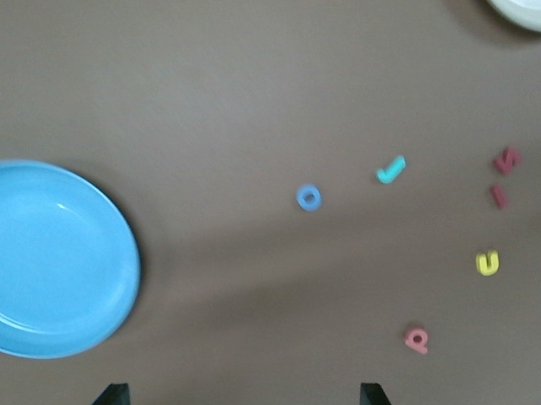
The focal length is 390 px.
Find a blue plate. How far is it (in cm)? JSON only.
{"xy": [42, 267], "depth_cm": 39.6}
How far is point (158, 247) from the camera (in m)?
0.410
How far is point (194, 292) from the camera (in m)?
0.424
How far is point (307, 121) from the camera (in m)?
0.400
